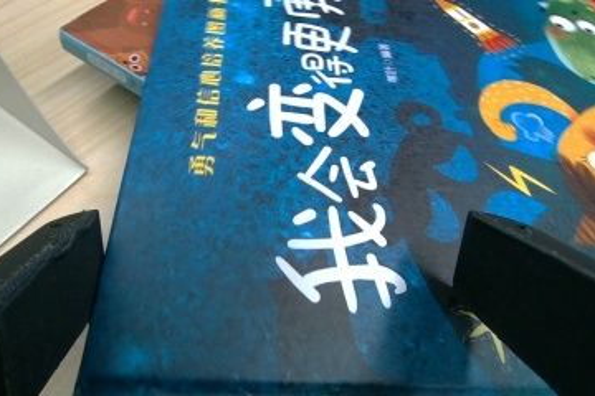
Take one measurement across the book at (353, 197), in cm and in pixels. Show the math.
Real size ≈ 13.3 cm
Opposite edges: (119, 197), (590, 197)
Apparent size = 590 - 119 = 471 px
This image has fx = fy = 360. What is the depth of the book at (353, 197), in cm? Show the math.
Depth = focal length * real size / apparent size = 360 * 13.3 / 471 = 10.2 cm
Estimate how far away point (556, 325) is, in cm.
6.3
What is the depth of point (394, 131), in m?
0.11
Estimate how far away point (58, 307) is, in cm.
6.6
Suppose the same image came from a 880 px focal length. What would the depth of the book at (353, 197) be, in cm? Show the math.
Depth = focal length * real size / apparent size = 880 * 13.3 / 471 = 24.8 cm
